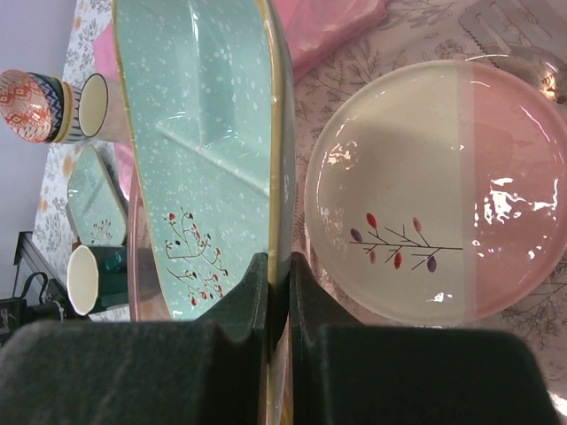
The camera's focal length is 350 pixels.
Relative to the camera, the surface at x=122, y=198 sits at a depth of 575 millimetres.
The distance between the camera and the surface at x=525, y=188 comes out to 246 millimetres.
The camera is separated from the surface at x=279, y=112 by 106 millimetres.
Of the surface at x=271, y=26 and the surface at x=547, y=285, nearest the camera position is the surface at x=271, y=26.
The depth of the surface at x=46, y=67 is 761 millimetres.
